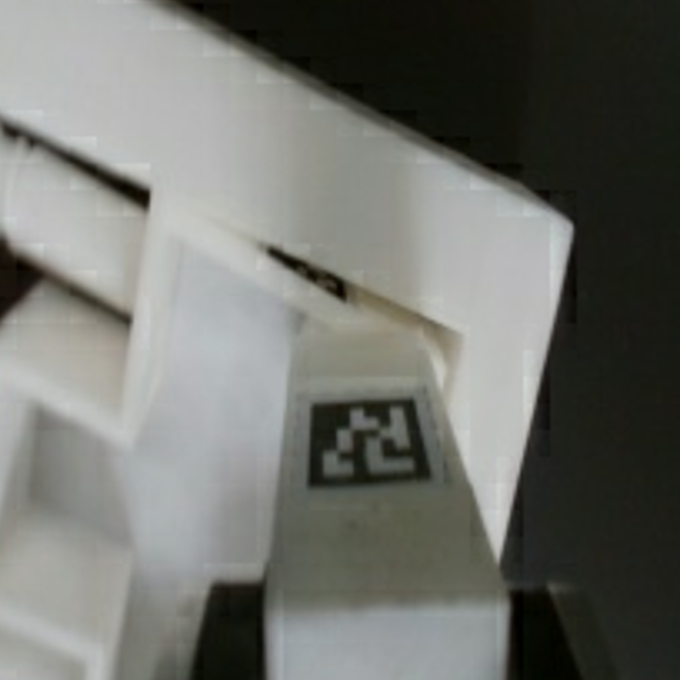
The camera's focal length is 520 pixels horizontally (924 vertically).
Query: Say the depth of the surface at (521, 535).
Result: approximately 16.6cm
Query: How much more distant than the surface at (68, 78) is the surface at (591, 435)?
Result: approximately 5.2cm
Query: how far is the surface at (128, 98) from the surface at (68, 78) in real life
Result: approximately 1.2cm
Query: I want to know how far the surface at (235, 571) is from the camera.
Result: approximately 16.3cm
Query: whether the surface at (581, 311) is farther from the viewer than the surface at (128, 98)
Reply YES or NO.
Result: YES
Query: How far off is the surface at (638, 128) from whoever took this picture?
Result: approximately 14.6cm
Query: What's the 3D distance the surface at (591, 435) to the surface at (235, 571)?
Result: approximately 11.2cm
